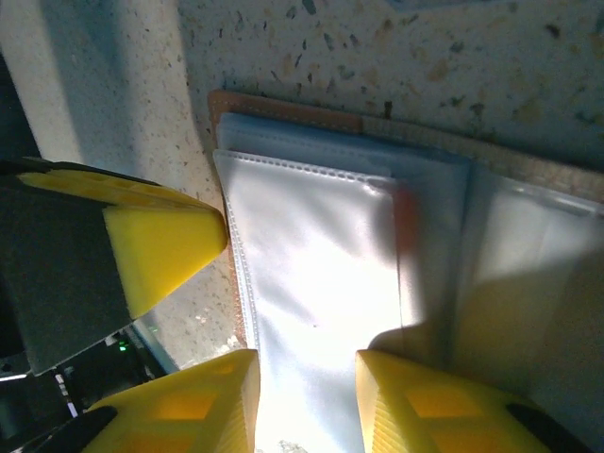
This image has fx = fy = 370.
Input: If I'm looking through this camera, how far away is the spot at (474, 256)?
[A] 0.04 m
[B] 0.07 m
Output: B
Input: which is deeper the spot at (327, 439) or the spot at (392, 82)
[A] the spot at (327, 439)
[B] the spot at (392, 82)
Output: A
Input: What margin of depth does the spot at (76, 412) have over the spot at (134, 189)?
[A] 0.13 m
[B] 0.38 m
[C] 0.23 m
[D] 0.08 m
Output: C
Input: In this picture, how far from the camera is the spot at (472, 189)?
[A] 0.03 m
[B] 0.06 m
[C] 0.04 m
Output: B
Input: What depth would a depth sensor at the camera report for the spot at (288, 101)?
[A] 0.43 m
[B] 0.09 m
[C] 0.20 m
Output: B
